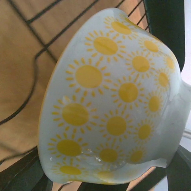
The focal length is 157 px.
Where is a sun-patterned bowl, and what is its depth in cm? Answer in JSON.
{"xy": [110, 103], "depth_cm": 6.4}
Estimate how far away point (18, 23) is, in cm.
9.5
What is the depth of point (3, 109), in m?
0.099
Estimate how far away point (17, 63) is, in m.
0.099
